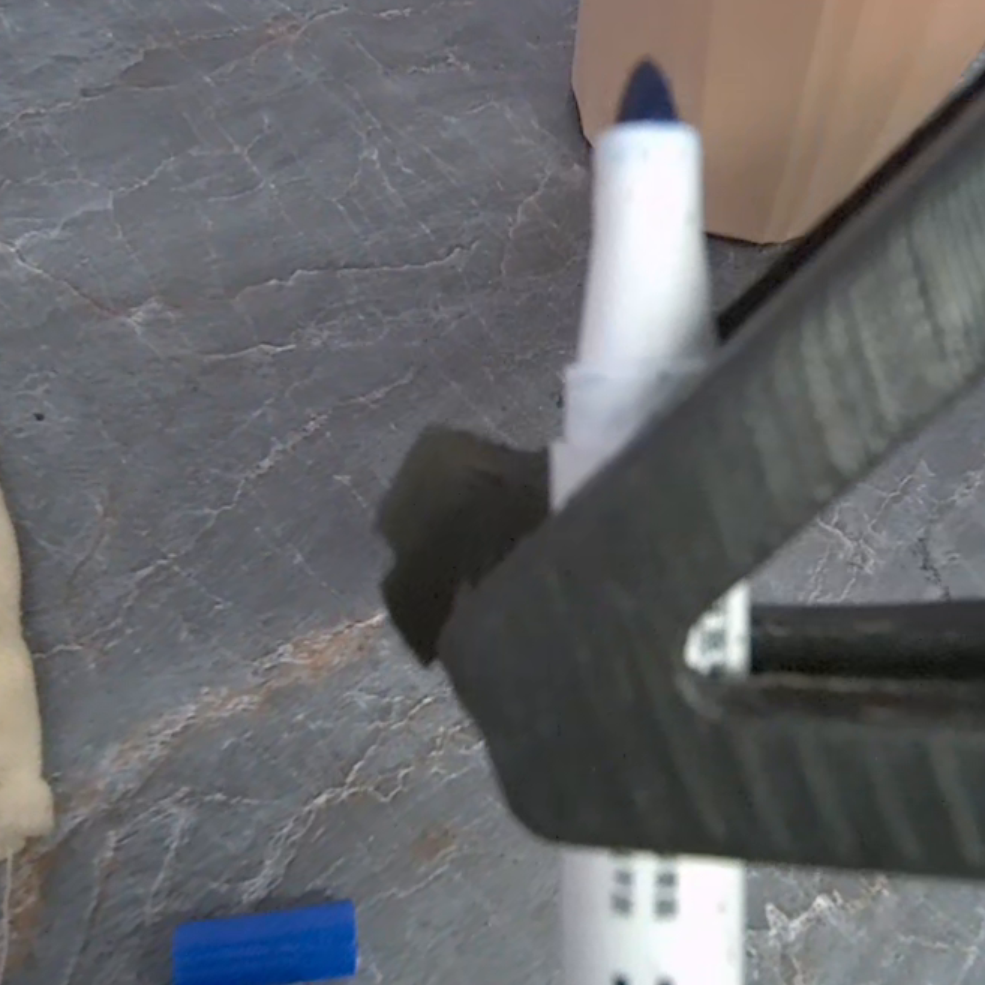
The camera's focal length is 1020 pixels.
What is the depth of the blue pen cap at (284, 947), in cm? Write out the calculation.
Real size: about 3.4 cm
Edge pixels: (173, 963), (356, 938)
Apparent size = sqrt((356 - 173)^2 + (963 - 938)^2) = 185 px
Distance from the camera = focal length * real size / apparent size = 1020 * 3.4 / 185 = 18.7 cm
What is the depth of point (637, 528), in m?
0.058
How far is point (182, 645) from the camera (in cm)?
23.0
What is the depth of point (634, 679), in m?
0.061
